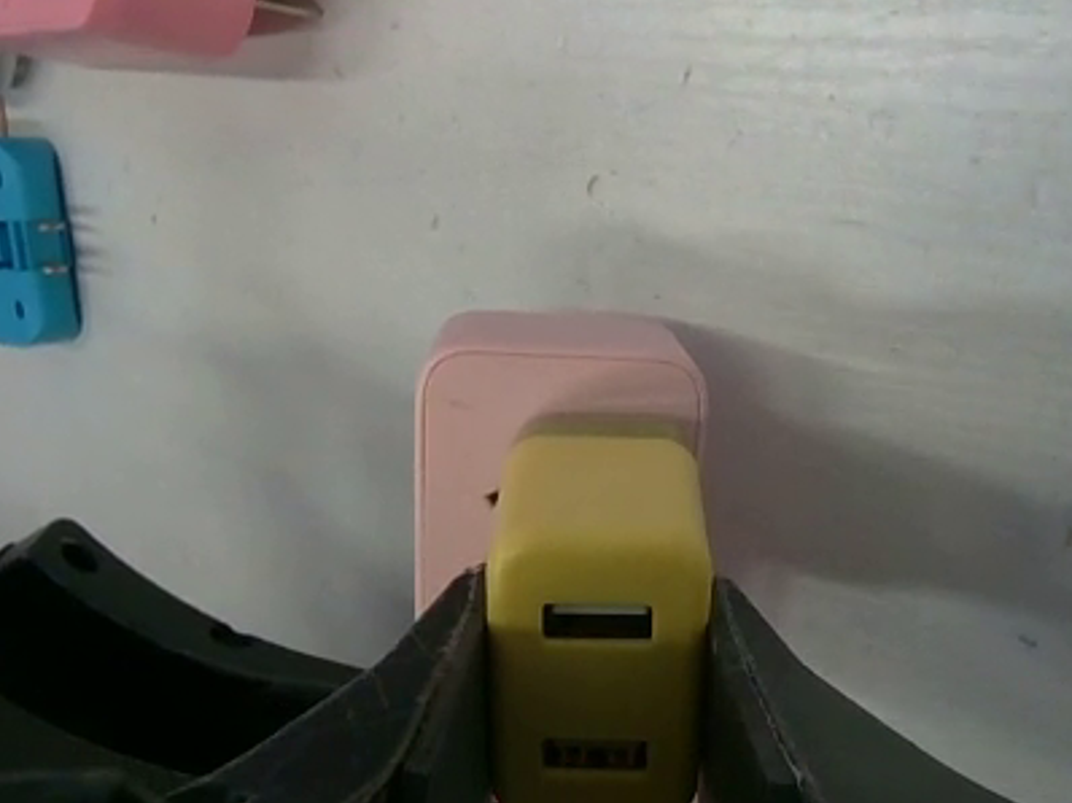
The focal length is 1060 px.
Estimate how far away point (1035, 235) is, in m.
0.146
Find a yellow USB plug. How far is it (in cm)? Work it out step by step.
Pixel: (593, 623)
Edge pixels: (488, 622), (707, 622)
Size in the image = 707 - 488 = 219 px
Actual size: about 2.5 cm
Distance = focal length * actual size / size in the image = 1060 * 2.5 / 219 = 12.1 cm
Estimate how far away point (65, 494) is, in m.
0.376
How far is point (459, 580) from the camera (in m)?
0.141
